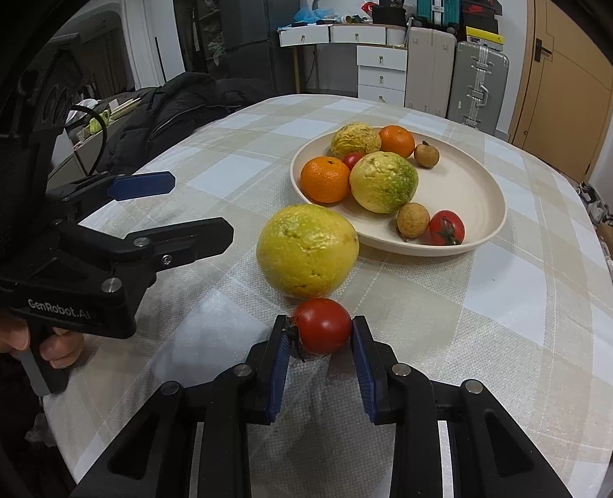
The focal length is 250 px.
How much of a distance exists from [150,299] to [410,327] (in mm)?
189

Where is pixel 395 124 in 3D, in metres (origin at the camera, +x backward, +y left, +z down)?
(-0.359, -0.148, -0.214)

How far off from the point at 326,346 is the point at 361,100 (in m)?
0.548

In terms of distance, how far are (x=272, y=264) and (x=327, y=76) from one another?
325.0cm

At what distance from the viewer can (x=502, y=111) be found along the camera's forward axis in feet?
5.894

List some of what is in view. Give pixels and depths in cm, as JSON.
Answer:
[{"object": "beige-and-white checked tablecloth", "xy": [487, 307], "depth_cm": 13.2}, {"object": "small round red tomato", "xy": [323, 326], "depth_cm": 11.0}, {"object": "large bumpy yellow citrus fruit", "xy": [306, 250], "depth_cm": 12.2}, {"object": "wide cream-coloured shallow plate", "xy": [484, 175], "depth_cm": 20.2}]

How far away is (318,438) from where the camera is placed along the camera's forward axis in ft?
0.316

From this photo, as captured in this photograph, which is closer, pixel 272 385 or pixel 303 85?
pixel 272 385

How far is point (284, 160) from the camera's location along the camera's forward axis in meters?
0.285

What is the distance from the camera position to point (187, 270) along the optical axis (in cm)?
17.9

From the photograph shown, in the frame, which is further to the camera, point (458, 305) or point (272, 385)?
point (458, 305)

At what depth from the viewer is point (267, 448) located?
0.307ft

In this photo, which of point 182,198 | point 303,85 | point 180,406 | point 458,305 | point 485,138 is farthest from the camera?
point 303,85

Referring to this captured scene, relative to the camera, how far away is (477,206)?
19.5 cm

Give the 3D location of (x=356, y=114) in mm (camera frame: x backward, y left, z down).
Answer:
(-398, -89, -250)

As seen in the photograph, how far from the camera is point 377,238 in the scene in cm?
14.8

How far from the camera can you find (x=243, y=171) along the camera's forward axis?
277 mm

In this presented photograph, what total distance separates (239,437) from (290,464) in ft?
0.238
